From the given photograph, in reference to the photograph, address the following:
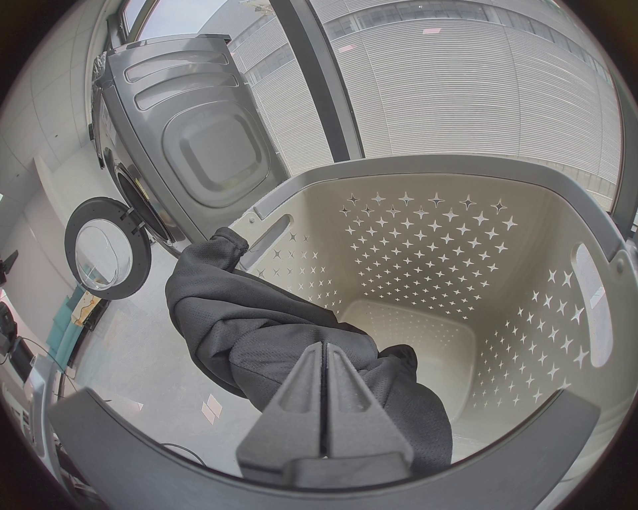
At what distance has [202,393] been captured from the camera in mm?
377

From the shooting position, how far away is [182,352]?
520 mm

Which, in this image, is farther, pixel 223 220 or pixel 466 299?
pixel 223 220

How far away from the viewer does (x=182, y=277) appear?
0.412ft

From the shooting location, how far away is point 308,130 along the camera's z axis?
2.074 ft

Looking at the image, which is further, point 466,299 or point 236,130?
point 236,130

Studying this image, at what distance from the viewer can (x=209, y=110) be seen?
0.296m

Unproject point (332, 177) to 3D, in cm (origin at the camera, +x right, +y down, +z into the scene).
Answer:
(1.9, -11.8, 24.9)

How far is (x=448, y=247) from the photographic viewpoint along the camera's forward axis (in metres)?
0.221

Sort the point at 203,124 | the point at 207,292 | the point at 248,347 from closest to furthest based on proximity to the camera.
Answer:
the point at 248,347 < the point at 207,292 < the point at 203,124

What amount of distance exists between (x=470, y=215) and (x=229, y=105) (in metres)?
0.577

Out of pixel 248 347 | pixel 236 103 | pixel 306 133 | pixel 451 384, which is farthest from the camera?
pixel 306 133

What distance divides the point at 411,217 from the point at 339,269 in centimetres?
18.9

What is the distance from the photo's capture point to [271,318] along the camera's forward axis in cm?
10.7

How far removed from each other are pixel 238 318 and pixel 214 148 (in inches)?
16.98

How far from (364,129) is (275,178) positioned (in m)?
0.394

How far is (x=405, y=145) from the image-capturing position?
541 millimetres

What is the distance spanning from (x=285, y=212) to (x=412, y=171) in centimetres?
18.4

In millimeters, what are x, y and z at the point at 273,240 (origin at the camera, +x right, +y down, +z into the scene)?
(-70, -22, 259)

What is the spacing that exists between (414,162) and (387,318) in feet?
1.145

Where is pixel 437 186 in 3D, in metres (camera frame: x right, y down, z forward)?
(0.144, -0.084, 0.177)

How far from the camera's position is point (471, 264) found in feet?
0.693

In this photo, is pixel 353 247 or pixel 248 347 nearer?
pixel 248 347
